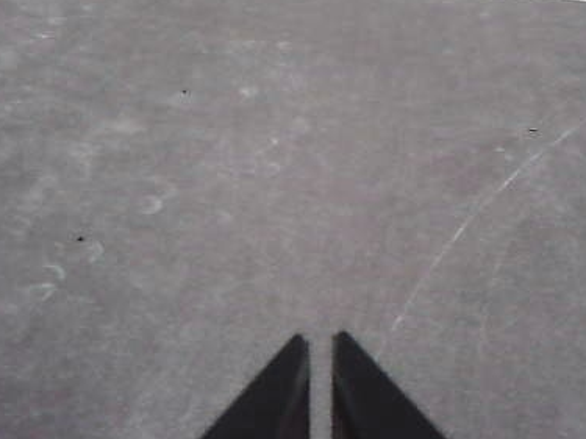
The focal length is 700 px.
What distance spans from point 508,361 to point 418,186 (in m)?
0.127

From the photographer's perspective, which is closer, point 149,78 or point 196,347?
point 196,347

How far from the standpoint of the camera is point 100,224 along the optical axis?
334 millimetres

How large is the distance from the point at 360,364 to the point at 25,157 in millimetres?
309

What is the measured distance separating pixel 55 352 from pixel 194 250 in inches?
3.06

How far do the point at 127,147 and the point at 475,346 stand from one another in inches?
8.42

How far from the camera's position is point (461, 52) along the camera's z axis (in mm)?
549

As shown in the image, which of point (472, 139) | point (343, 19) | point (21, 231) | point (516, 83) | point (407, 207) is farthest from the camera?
point (343, 19)

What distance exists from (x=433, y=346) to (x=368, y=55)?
29.6cm

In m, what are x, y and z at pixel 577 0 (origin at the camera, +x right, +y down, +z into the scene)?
(0.278, -0.214, 0.675)

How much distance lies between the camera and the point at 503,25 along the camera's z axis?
610 mm

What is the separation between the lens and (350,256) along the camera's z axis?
1.089 ft

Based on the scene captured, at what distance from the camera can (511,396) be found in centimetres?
27.3

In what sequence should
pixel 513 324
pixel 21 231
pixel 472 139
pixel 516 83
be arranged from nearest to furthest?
pixel 513 324 < pixel 21 231 < pixel 472 139 < pixel 516 83

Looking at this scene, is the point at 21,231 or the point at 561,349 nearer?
the point at 561,349

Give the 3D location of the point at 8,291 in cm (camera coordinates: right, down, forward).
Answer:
(-11.6, 2.9, 29.4)

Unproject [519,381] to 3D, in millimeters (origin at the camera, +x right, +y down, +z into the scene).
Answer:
(90, 64, 279)

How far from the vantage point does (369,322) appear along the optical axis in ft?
0.978

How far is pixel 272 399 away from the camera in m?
0.098

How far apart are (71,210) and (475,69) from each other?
32.5cm

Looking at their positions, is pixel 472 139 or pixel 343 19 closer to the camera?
pixel 472 139

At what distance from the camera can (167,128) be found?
410 millimetres

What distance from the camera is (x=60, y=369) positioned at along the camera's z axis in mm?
265
